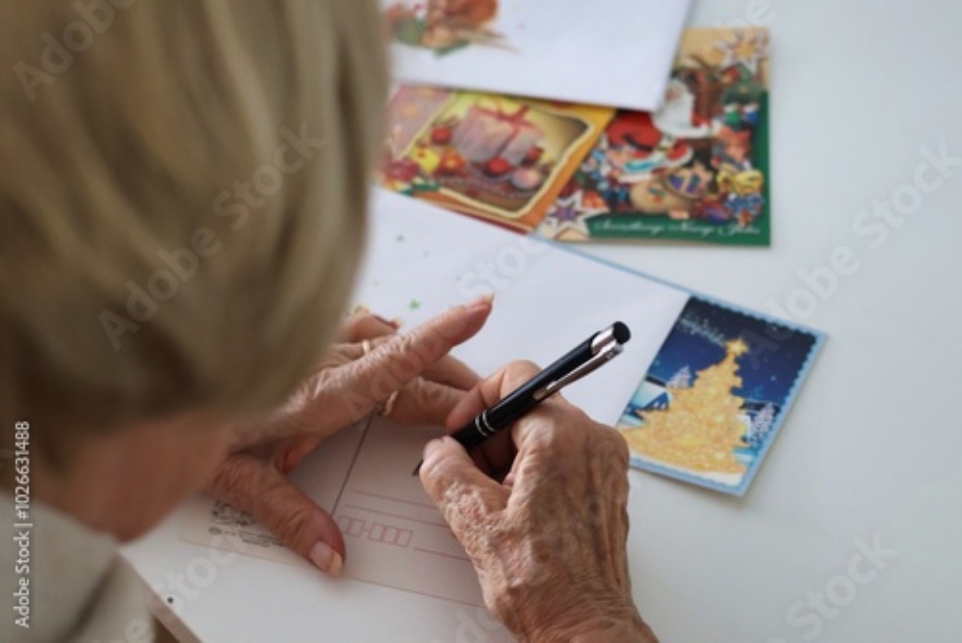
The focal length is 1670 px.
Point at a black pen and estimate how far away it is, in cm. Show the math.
Position in the image: (543, 385)
Edges: (412, 474), (628, 330)
Size in pixels = √((628 − 412)² + (474 − 330)²) = 260 px
True size ≈ 12.9 cm
Depth = focal length × true size ÷ size in pixels = 1670 × 12.9 ÷ 260 = 82.9 cm
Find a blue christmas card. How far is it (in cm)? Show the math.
Position in the image: (716, 395)
Edges: (655, 470), (776, 322)
Size in pixels = √((776 − 655)² + (470 − 322)²) = 191 px
True size ≈ 10.0 cm
Depth = focal length × true size ÷ size in pixels = 1670 × 10.0 ÷ 191 = 87.4 cm
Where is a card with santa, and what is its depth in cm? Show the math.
Position in the image: (682, 154)
Edges: (597, 239), (766, 31)
Size in pixels = √((766 − 597)² + (239 − 31)²) = 268 px
True size ≈ 15.7 cm
Depth = focal length × true size ÷ size in pixels = 1670 × 15.7 ÷ 268 = 97.8 cm
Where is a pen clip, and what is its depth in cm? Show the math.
Position in the image: (582, 370)
Edges: (535, 399), (620, 345)
Size in pixels = √((620 − 535)² + (399 − 345)²) = 101 px
True size ≈ 4.9 cm
Depth = focal length × true size ÷ size in pixels = 1670 × 4.9 ÷ 101 = 81.0 cm
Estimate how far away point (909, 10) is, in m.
1.048
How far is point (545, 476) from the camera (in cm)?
81.9
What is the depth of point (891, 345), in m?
0.883
